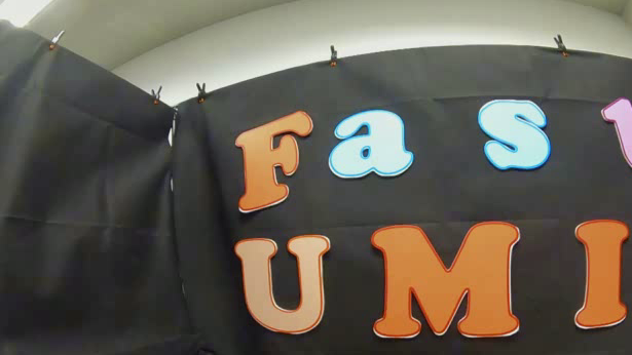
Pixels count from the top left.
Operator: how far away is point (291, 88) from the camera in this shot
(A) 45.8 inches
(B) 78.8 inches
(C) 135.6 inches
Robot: A
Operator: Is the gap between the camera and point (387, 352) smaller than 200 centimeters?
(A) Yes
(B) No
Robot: A
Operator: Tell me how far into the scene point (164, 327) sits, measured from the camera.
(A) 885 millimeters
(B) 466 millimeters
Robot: A
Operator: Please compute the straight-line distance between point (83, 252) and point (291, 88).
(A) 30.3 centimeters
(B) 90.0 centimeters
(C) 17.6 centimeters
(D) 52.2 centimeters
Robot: B
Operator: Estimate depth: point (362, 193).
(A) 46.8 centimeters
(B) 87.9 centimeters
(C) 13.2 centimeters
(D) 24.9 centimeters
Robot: B
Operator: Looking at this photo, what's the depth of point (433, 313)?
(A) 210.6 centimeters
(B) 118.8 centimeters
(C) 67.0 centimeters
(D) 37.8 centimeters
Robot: C
